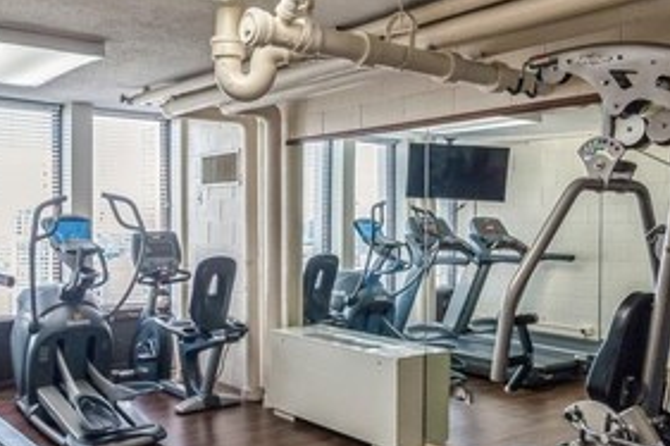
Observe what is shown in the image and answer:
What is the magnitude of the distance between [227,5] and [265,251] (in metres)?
2.74

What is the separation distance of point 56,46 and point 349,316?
293 centimetres

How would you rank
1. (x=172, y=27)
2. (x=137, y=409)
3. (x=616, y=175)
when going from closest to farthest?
(x=616, y=175) < (x=172, y=27) < (x=137, y=409)

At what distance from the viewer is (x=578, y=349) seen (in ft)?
19.8

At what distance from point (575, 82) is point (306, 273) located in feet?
9.10

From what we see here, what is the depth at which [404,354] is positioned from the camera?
15.0 feet

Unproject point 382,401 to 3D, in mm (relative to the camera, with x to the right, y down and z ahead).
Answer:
(280, 1076, 4523)

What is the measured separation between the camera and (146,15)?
3.87 meters

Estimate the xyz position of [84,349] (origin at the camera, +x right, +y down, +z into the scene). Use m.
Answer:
(-1.72, 0.87, 5.10)

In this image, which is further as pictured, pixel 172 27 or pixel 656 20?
pixel 172 27

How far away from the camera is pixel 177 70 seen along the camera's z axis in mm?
5226

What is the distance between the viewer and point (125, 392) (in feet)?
16.4

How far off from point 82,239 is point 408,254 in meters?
2.51

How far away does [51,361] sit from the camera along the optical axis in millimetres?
4993

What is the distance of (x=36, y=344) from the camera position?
488cm

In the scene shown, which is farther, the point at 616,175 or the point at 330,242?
the point at 330,242

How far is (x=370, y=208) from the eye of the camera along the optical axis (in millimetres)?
6238

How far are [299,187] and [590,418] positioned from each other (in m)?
3.86

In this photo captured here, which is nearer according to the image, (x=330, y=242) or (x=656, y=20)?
(x=656, y=20)

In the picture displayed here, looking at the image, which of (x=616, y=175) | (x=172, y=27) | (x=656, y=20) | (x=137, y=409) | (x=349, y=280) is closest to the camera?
(x=616, y=175)

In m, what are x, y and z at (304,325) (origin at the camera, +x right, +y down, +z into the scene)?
(-0.24, 0.78, 5.73)

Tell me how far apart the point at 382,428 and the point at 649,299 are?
257 cm

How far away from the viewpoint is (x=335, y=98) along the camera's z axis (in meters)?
5.32
